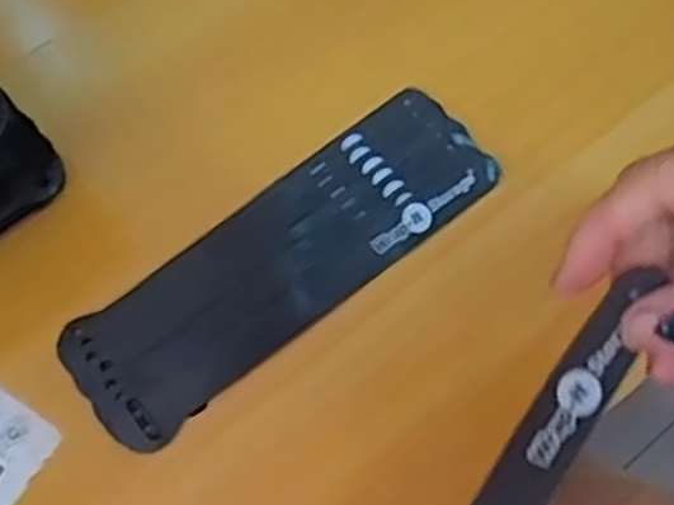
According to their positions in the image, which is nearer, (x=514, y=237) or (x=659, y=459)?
(x=514, y=237)

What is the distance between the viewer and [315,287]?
409 mm

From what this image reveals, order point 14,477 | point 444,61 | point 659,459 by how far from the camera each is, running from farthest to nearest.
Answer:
1. point 659,459
2. point 444,61
3. point 14,477

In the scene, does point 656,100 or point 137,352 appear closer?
point 137,352

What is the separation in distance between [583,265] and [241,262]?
0.606 feet

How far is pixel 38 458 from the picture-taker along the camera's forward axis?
38.6 cm

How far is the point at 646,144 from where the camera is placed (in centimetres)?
45.6

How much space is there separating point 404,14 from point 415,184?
15.3 cm

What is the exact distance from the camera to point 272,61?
0.539 metres

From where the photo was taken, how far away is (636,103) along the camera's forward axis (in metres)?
0.464

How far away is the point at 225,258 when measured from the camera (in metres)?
0.411

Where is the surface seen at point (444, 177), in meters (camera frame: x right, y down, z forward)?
(0.049, -0.034, 0.412)

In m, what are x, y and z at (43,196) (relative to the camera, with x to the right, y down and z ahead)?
(-0.129, -0.025, 0.403)

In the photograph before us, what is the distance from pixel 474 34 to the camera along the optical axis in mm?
509

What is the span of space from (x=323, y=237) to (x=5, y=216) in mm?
137

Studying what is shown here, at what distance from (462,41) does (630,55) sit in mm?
93

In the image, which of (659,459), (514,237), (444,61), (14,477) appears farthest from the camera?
(659,459)

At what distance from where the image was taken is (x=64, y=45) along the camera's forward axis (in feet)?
1.786

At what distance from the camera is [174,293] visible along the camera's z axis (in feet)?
1.333

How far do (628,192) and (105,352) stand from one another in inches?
9.24

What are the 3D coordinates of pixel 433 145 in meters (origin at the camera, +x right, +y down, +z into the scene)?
(0.044, -0.049, 0.416)

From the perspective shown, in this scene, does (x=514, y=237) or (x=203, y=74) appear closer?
(x=514, y=237)
